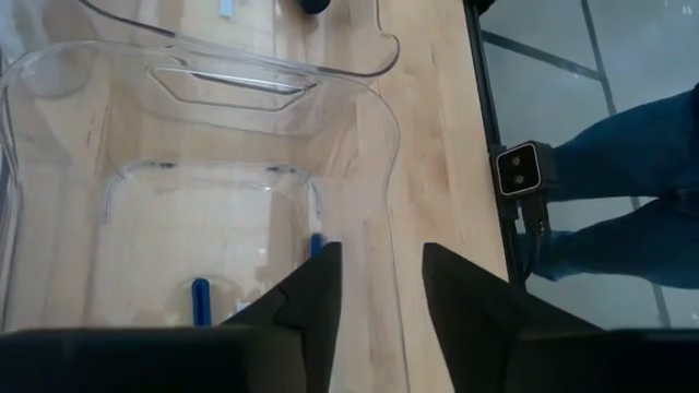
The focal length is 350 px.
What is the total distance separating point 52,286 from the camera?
0.202 meters

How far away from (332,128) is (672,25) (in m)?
3.610

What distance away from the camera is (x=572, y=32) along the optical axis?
2.071 meters

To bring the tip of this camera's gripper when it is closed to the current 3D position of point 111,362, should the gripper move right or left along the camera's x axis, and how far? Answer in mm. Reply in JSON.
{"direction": "left", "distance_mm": 34}

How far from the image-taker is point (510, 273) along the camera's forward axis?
34.4cm

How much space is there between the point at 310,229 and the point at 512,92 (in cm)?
172.7

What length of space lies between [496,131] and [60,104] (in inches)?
14.94

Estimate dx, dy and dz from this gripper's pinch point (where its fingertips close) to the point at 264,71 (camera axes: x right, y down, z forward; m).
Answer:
(-0.055, -0.085, 0.072)

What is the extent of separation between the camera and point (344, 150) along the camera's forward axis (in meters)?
0.303

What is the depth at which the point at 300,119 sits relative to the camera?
294 mm

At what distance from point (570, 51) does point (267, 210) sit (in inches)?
92.19

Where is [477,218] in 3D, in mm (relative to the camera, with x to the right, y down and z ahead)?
(122, 19, 343)

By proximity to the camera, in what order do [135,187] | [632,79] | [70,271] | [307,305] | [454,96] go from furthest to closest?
1. [632,79]
2. [454,96]
3. [135,187]
4. [70,271]
5. [307,305]

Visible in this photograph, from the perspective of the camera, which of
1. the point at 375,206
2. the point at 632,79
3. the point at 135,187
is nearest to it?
the point at 135,187

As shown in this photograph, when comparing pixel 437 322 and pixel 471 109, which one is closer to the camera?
pixel 437 322

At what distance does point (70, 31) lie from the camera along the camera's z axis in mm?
241

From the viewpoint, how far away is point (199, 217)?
24.2cm

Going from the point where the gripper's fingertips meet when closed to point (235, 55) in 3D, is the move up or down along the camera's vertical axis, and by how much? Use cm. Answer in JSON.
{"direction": "up", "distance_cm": 9.0}

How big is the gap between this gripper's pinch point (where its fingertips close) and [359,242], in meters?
0.177

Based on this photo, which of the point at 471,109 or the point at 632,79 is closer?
the point at 471,109

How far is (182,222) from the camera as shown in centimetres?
23.8

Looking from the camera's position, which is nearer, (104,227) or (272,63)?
(272,63)

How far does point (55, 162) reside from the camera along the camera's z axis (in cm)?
21.8

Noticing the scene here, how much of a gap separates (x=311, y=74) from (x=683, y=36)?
3.738 m

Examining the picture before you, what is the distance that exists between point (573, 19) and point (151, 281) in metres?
2.655

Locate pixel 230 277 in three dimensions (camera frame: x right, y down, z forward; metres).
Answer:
(-0.083, 0.054, 0.241)

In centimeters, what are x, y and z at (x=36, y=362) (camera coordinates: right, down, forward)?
(-3.1, 1.6, 3.5)
